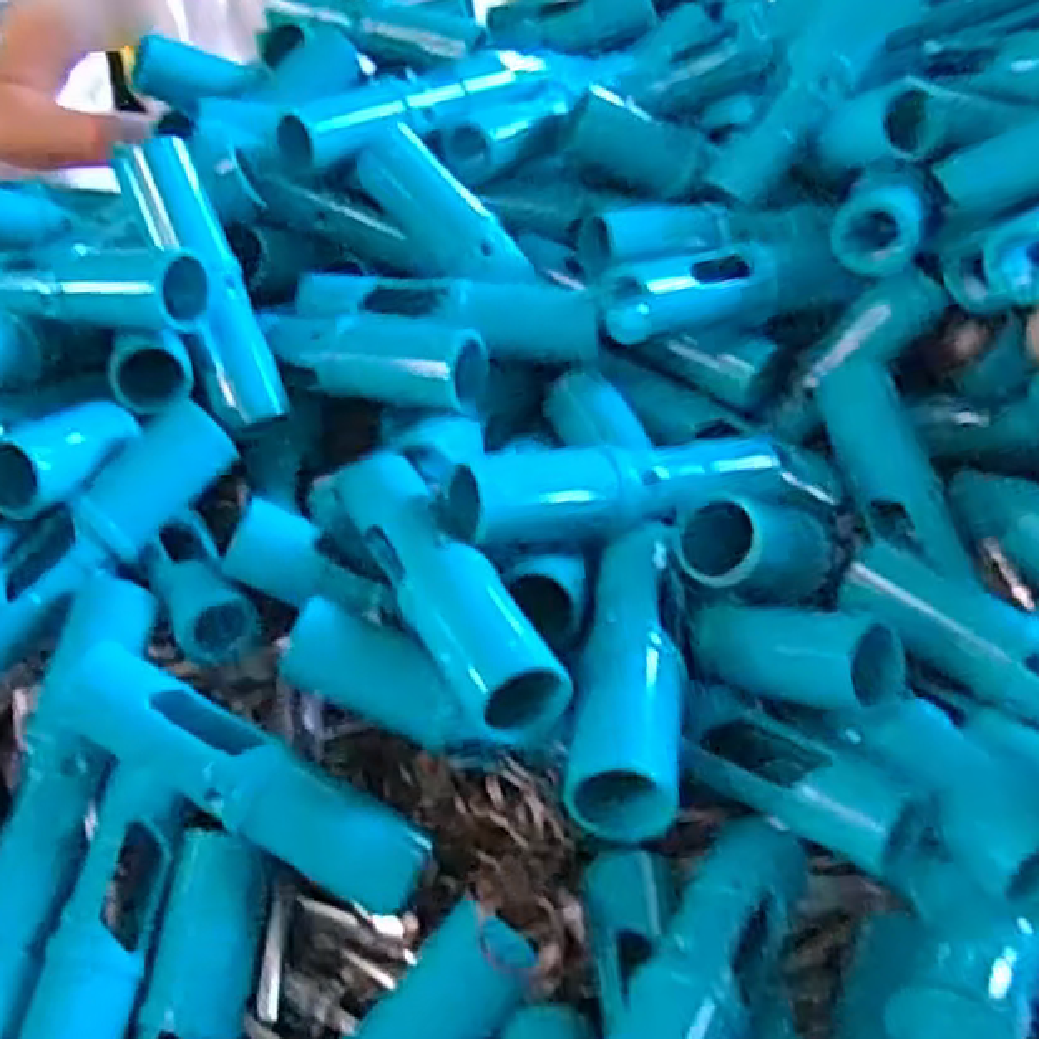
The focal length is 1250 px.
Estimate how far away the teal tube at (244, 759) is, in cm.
38.2
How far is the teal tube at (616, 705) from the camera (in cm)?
38.5
